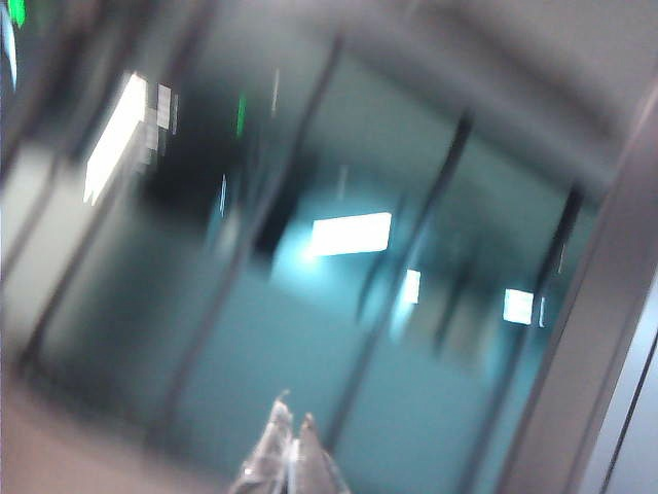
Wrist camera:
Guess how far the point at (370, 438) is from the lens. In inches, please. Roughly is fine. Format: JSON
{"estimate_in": 109}

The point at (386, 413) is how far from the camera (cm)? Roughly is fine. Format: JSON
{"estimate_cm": 283}

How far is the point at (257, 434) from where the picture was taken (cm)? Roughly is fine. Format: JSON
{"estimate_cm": 261}

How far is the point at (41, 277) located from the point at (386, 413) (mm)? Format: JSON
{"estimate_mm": 2175}

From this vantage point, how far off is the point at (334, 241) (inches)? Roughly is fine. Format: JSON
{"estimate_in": 116}

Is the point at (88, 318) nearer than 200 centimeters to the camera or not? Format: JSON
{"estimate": false}

